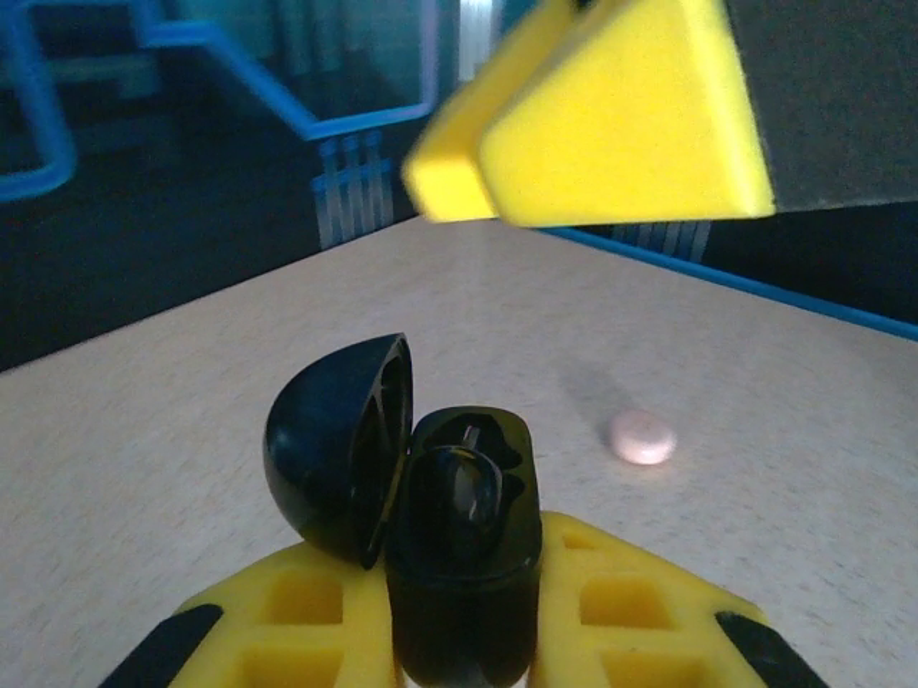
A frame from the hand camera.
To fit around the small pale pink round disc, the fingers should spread 0.05m.
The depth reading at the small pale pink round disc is 0.40m.
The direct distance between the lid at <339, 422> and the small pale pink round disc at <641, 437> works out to 0.37m.
